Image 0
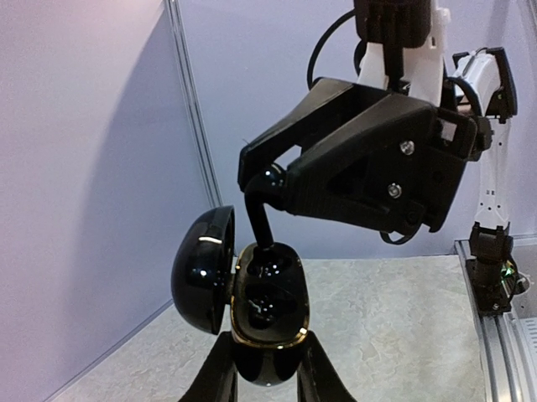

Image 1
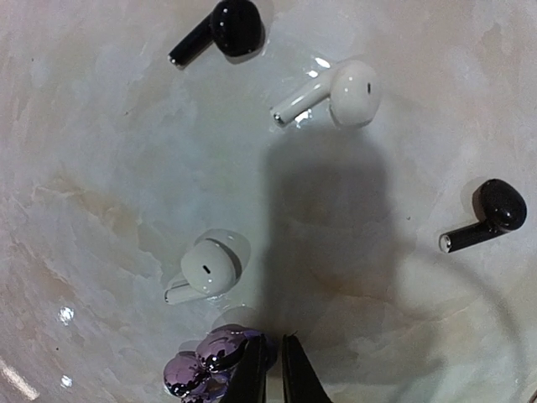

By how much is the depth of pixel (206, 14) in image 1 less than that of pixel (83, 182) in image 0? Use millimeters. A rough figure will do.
471 mm
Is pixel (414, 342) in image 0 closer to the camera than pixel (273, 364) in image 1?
nope
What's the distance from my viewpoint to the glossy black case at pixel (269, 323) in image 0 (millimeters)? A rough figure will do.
about 78 mm
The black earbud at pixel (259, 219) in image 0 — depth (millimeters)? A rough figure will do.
about 101 mm
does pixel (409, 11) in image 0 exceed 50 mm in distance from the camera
yep
